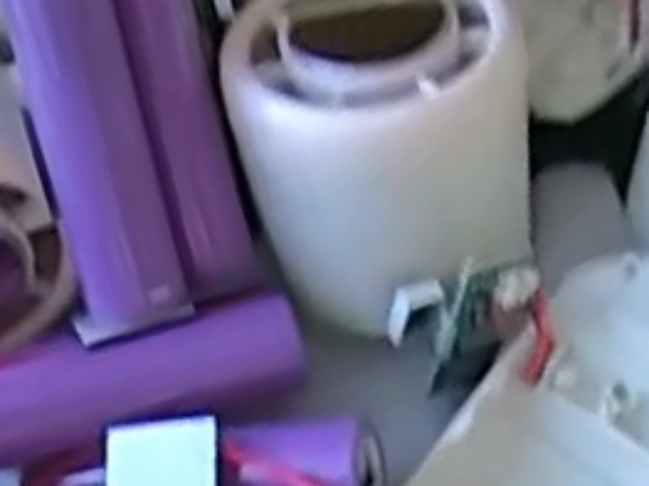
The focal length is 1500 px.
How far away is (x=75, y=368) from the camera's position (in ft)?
0.88

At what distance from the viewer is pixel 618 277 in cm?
28.6

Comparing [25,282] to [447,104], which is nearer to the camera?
[447,104]

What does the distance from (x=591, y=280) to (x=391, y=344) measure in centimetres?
4.1

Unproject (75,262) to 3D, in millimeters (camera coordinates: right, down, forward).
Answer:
(-47, 4, 286)

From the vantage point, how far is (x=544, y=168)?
32.0cm

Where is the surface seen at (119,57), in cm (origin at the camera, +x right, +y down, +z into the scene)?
(-3.7, -3.3, 27.5)

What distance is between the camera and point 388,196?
267 mm

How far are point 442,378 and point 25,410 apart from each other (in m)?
0.08

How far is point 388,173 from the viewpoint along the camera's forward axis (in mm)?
264

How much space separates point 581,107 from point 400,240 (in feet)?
0.20

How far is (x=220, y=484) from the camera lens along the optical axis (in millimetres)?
259

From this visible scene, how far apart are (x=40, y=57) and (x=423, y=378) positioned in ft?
0.30

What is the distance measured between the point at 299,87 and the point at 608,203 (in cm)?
8.5

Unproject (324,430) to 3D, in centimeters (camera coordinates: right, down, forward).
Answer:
(0.0, 3.3, 26.3)

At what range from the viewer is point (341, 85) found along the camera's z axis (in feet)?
0.87

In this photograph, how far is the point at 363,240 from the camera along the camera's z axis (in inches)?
10.76

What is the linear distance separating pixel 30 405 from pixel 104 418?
0.043ft

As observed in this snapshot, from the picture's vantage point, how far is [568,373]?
0.28m
